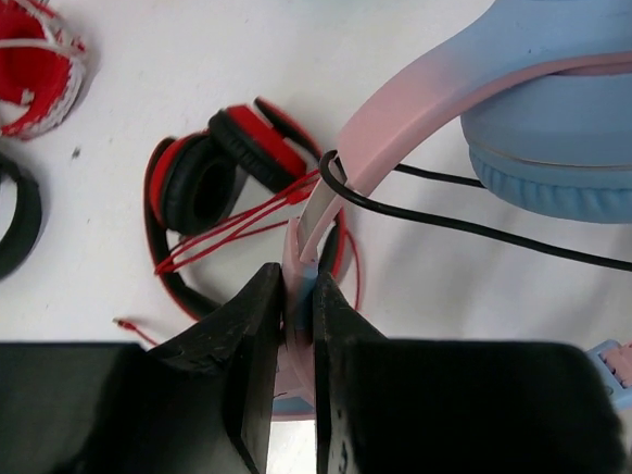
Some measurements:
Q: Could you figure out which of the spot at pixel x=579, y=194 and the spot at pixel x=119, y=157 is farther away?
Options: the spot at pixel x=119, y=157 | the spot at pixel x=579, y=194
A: the spot at pixel x=119, y=157
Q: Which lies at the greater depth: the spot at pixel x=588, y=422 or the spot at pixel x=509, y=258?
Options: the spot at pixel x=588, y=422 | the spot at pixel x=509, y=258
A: the spot at pixel x=509, y=258
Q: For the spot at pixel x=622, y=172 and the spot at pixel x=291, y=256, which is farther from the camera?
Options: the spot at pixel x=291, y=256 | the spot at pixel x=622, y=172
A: the spot at pixel x=291, y=256
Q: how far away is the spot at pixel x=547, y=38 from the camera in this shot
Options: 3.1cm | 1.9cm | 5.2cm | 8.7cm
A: 8.7cm
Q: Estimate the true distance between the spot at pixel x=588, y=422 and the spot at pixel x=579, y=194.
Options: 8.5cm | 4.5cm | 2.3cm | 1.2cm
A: 8.5cm
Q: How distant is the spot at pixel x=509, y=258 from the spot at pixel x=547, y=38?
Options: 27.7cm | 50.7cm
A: 27.7cm
